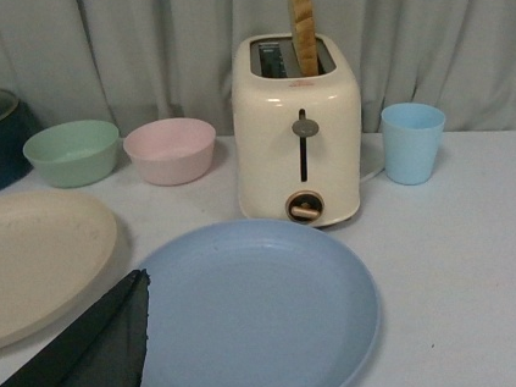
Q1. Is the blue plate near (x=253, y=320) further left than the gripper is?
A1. yes

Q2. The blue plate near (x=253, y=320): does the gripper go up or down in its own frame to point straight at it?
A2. down

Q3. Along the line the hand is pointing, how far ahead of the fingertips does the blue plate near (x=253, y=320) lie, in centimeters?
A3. 22.0 centimeters

